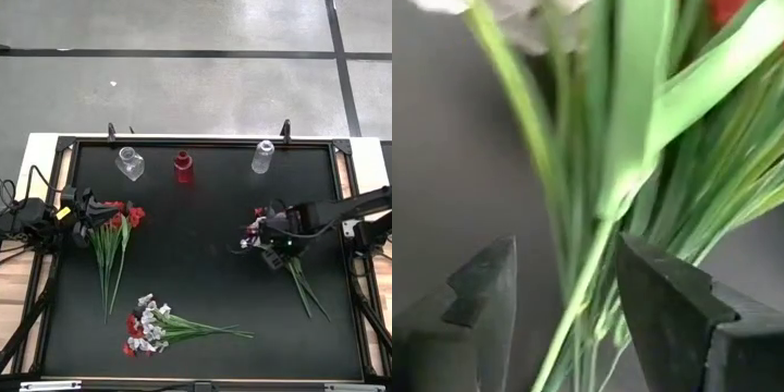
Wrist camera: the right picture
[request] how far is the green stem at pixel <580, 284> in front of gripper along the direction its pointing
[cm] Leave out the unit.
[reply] 1.6
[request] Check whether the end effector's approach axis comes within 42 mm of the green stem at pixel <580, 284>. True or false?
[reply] True.
